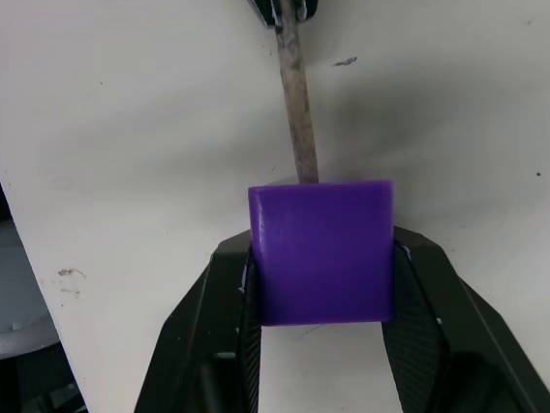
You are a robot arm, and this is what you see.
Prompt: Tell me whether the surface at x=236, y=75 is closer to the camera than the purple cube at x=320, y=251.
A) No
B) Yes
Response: A)

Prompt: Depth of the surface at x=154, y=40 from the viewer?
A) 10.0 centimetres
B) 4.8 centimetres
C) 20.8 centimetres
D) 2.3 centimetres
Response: A)

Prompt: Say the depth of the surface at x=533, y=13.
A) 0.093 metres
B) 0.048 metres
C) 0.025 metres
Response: A)

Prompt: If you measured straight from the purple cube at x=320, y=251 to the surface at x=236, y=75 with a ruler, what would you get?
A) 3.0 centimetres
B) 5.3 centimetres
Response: B)

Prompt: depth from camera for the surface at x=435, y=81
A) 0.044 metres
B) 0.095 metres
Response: B)

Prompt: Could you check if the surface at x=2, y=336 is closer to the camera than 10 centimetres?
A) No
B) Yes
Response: A)

